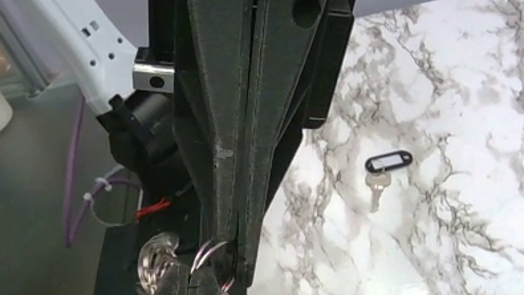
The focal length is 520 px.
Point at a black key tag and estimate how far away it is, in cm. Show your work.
Pixel: (393, 160)
Edges: (365, 167), (411, 156)
Apparent span = √((411 - 365)² + (167 - 156)²) = 47 px
Actual span ≈ 4.9 cm
Distance = focal length × actual span / apparent span = 520 × 4.9 / 47 = 54.2 cm
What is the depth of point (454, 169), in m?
0.52
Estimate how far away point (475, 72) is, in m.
0.59
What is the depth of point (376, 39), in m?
0.67
